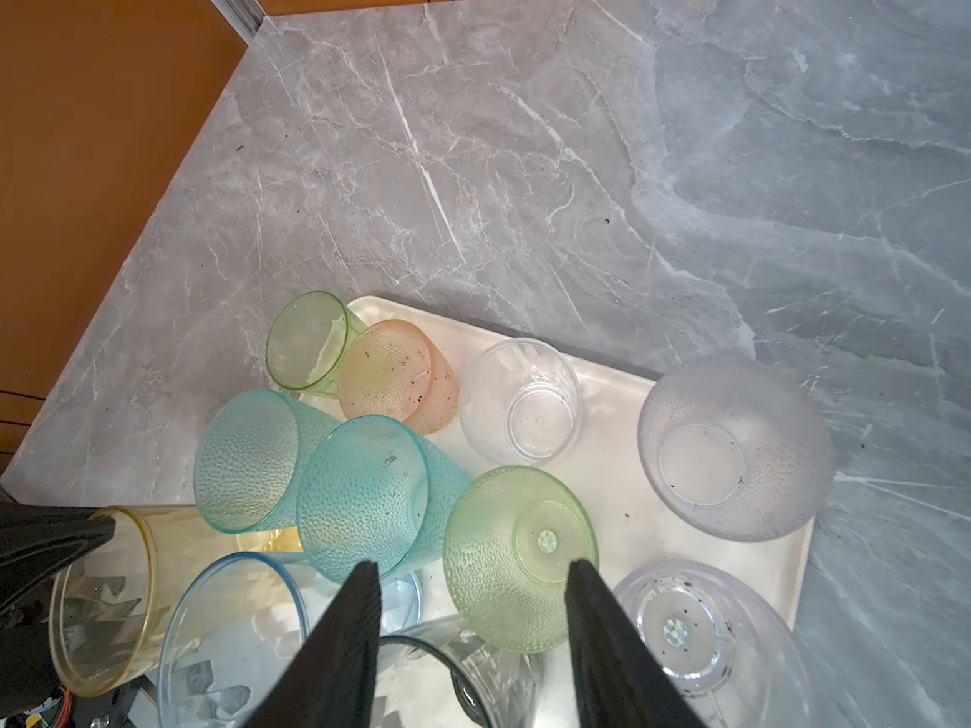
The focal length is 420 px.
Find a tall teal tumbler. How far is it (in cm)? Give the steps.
Pixel: (383, 485)
Endpoints: (303, 476), (443, 531)
Size in pixels = sqrt((443 - 303)^2 + (531 - 476)^2) = 150 px
Physical size ≈ 8.2 cm
Depth = focal length * physical size / size in pixels = 420 * 8.2 / 150 = 23.0 cm
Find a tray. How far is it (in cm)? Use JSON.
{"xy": [645, 534], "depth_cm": 27.2}
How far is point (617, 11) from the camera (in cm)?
43.1
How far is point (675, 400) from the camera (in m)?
0.20
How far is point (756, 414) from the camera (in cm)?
18.8
